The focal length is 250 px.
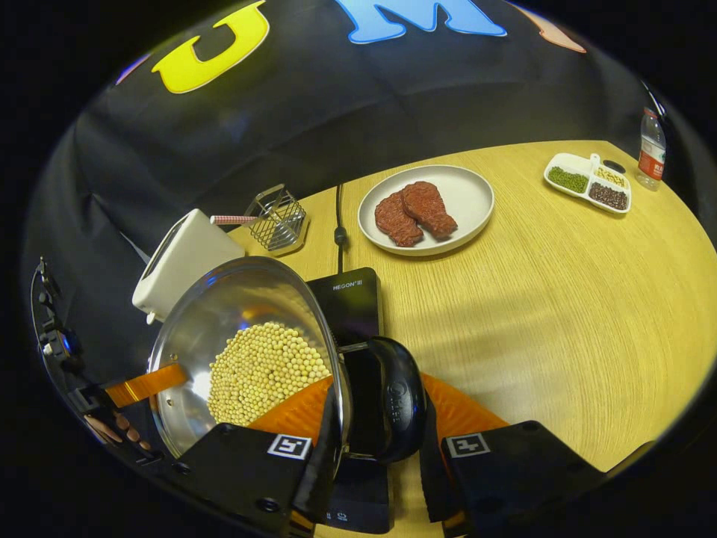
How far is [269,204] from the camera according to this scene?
45.2 centimetres

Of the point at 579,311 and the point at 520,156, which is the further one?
the point at 520,156

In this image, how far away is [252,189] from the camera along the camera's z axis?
0.552m

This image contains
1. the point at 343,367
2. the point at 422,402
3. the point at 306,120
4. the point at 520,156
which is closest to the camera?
the point at 422,402

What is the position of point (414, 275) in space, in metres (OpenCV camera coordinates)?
(0.070, 0.009, 0.293)

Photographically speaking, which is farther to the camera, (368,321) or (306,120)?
(306,120)

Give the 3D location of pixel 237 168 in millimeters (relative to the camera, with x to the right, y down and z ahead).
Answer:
(-310, -286, 498)

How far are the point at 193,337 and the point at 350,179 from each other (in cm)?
48.0

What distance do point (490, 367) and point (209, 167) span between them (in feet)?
2.368

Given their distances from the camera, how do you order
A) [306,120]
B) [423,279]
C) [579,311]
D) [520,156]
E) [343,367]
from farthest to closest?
[306,120]
[520,156]
[423,279]
[579,311]
[343,367]

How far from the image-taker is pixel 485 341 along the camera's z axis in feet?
0.671

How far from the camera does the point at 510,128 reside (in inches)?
14.46

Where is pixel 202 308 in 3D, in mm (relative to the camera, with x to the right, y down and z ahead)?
(-183, 51, 233)

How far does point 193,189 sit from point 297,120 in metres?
0.354

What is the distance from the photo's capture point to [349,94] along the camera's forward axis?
1.168 ft

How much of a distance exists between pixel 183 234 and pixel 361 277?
32.9 cm

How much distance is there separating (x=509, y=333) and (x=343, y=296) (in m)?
0.179

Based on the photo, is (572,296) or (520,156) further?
(520,156)

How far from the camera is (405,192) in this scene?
0.340 m

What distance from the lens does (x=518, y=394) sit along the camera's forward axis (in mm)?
154

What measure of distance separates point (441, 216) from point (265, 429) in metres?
0.320

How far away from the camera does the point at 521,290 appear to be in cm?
21.6

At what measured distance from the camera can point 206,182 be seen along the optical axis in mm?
510
